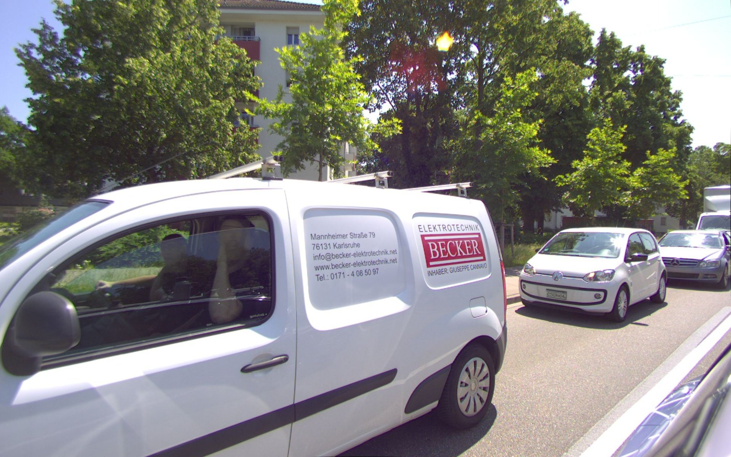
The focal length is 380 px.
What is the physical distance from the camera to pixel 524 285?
6.83 metres

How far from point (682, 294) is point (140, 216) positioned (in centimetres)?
1058

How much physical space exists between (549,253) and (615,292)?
1435 mm

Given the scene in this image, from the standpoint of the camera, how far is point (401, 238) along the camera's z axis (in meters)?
2.53

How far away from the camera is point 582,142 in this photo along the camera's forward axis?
23449mm

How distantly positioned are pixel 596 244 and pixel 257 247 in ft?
27.8

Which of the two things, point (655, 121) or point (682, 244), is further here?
point (655, 121)

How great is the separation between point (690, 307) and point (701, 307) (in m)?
0.17

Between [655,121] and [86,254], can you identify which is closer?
[86,254]

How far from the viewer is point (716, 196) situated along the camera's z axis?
16.8 metres

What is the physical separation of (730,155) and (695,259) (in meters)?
53.9

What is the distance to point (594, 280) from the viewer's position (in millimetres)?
5932

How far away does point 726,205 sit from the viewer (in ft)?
53.7

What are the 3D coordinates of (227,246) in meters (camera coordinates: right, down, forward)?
(-0.69, 0.11, 1.97)

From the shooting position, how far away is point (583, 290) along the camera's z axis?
236 inches

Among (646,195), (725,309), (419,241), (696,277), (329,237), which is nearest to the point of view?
(329,237)

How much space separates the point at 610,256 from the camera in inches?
245

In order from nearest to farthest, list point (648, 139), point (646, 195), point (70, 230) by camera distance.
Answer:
point (70, 230) → point (646, 195) → point (648, 139)

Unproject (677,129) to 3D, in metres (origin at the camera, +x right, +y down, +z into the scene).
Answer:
(27.11, -7.80, 32.33)

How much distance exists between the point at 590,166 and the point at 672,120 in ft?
81.4

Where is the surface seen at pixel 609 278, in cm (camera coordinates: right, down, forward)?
(398, 83, 605)

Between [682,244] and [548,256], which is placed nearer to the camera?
[548,256]

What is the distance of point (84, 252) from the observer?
1537mm
